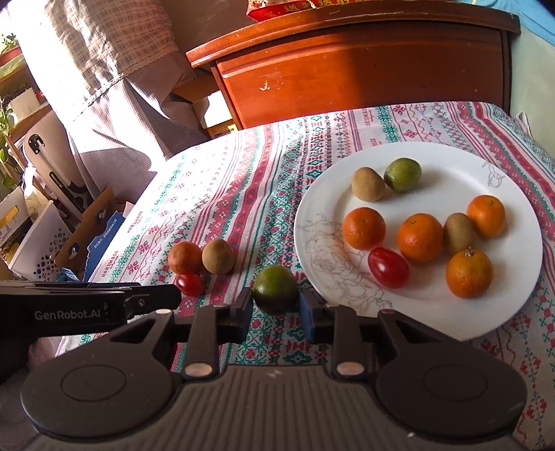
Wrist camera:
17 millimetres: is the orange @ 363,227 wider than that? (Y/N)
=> Y
